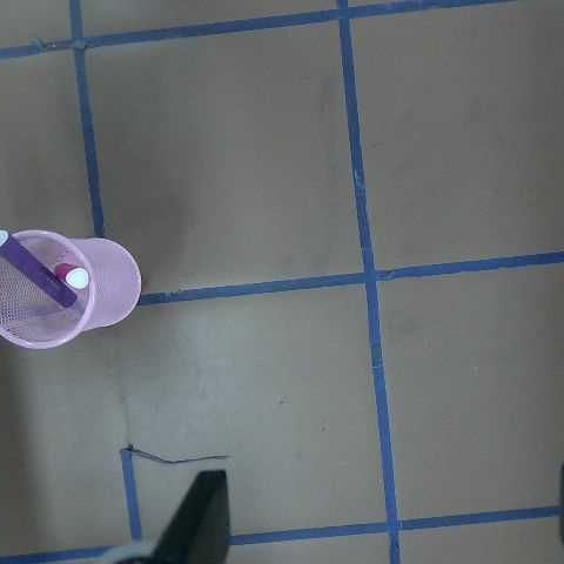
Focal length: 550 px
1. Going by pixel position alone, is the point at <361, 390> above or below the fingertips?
above
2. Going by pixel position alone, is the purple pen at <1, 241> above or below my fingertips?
above
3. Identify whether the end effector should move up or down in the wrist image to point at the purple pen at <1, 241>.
up
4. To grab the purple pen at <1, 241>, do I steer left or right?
left
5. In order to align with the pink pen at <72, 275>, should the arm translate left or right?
left
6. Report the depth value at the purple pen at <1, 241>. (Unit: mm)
about 371 mm
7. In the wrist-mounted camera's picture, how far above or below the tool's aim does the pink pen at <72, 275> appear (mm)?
up: 37 mm
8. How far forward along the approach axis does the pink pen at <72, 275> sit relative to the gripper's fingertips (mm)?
about 230 mm
